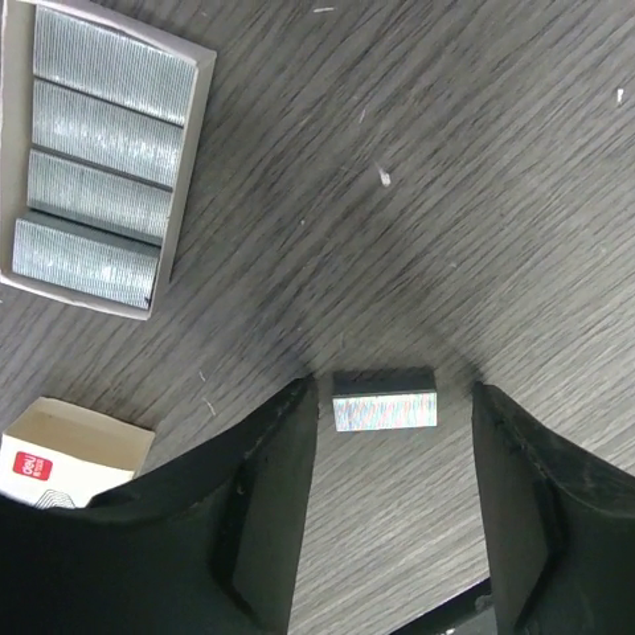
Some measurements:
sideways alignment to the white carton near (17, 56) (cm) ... 6.4 to the left
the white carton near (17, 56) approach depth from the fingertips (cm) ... 1.7
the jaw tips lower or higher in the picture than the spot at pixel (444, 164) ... lower
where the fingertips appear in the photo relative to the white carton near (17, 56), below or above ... below
